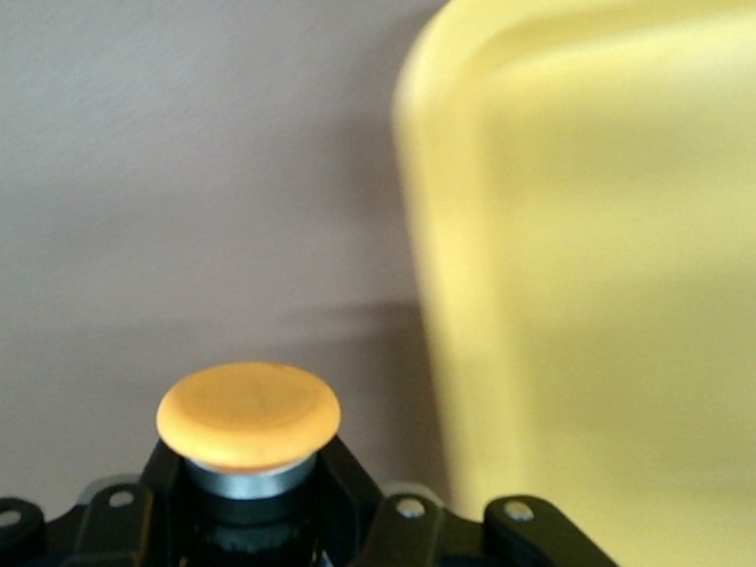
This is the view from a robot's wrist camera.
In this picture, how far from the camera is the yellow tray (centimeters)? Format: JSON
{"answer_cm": 19.9}
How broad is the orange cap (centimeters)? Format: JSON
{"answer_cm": 3.9}
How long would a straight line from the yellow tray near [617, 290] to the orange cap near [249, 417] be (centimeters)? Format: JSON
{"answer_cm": 13.6}
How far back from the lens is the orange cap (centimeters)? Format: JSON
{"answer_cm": 12.6}
